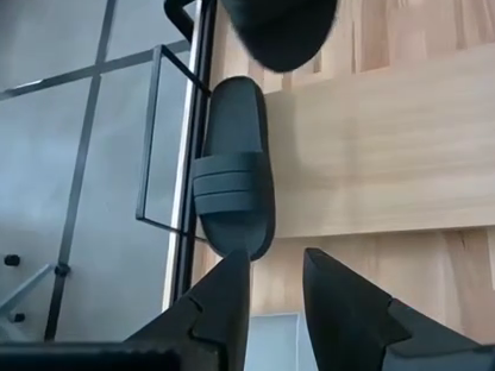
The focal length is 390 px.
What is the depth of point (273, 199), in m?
0.454
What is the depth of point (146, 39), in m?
2.146
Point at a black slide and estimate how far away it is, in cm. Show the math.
Position in the image: (233, 183)
Endpoints: (193, 172), (269, 166)
Apparent size = √((269 - 193)² + (172 - 166)²) = 76 px
Actual size ≈ 9.2 cm
Distance = focal length × actual size / apparent size = 390 × 9.2 / 76 = 47.2 cm
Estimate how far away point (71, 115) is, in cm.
226.4
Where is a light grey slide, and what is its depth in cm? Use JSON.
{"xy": [281, 363], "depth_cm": 44.9}
